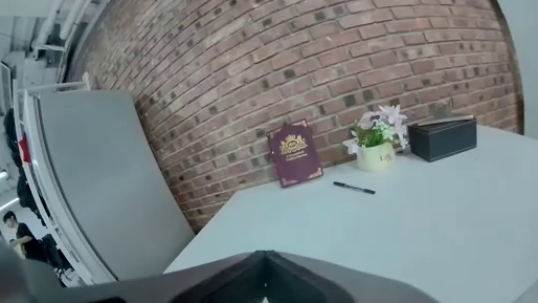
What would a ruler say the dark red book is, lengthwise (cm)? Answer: 22.5 cm
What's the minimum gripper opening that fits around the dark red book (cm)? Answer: 15.4 cm
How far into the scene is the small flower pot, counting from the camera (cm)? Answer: 41.7 cm
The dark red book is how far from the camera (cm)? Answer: 56.0 cm
